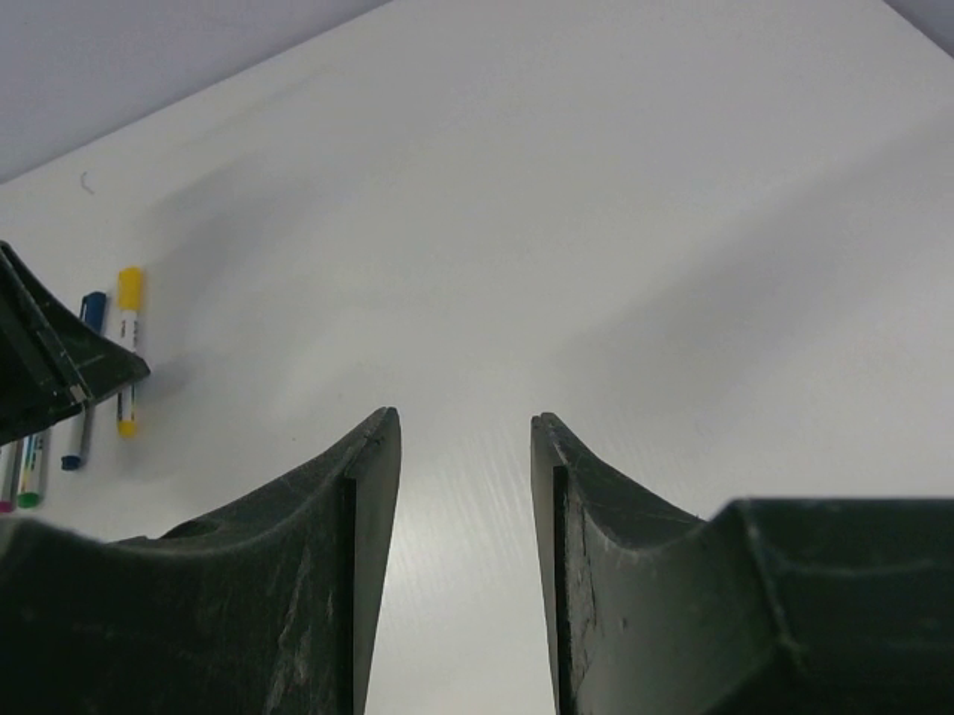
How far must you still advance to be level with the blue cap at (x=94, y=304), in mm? 225 millimeters.
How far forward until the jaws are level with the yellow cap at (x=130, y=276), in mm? 248 millimeters.
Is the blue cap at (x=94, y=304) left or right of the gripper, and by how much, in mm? 296 millimeters to the left.
